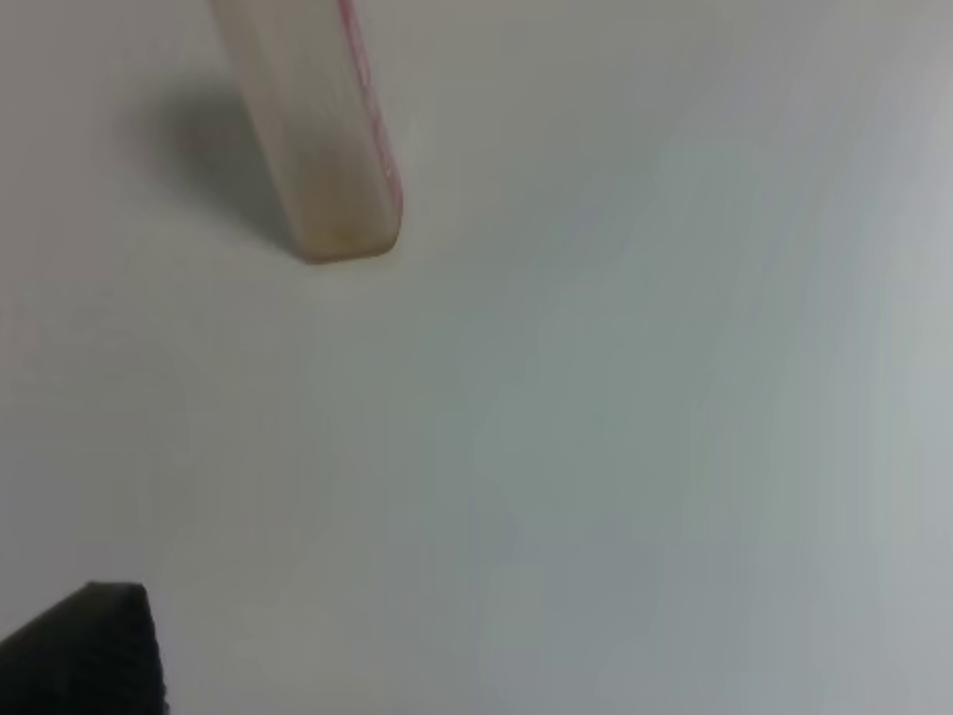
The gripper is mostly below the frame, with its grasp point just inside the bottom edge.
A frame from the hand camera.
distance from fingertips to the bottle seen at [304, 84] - 32.2 cm
